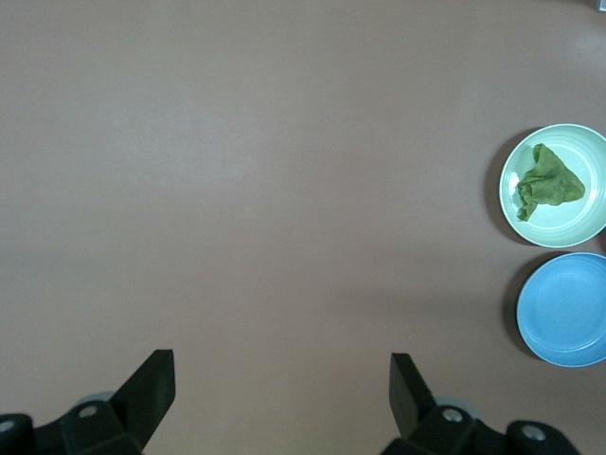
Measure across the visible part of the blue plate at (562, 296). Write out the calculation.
True span ≈ 18.8 cm
Edges: (561, 256), (561, 365)
Apparent span = 365 − 256 = 109 px
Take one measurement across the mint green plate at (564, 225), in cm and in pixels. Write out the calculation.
True span ≈ 19.7 cm
Edges: (552, 125), (552, 246)
Apparent span = 246 − 125 = 121 px
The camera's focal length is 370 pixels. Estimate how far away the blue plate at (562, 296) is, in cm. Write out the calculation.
Depth = focal length × true span / apparent span = 370 × 18.8 / 109 = 63.8 cm
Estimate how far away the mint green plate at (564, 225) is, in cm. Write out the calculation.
Depth = focal length × true span / apparent span = 370 × 19.7 / 121 = 60.2 cm
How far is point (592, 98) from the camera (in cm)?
59.7
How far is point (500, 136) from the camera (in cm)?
60.5
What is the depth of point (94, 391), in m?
0.654
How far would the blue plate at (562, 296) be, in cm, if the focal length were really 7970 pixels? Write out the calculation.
Depth = focal length × true span / apparent span = 7970 × 18.8 / 109 = 1374.6 cm
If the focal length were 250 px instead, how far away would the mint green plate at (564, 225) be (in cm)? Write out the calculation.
Depth = focal length × true span / apparent span = 250 × 19.7 / 121 = 40.7 cm
